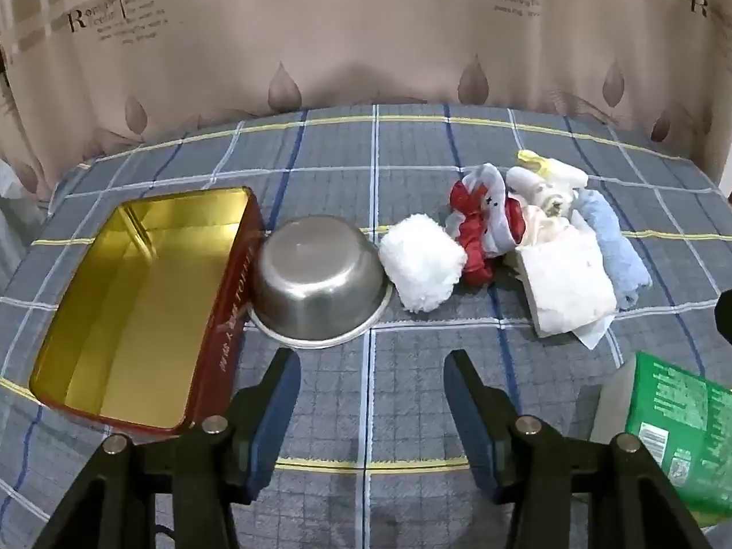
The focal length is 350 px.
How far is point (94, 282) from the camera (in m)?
0.28
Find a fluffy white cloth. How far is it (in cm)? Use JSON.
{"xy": [422, 267], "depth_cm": 25.5}
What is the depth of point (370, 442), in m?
0.21
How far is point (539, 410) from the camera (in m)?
0.21
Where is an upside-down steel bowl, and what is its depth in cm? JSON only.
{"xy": [319, 284], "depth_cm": 25.4}
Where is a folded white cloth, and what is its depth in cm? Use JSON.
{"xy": [568, 290], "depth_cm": 23.6}
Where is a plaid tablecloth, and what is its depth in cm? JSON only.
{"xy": [377, 526], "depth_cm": 17.0}
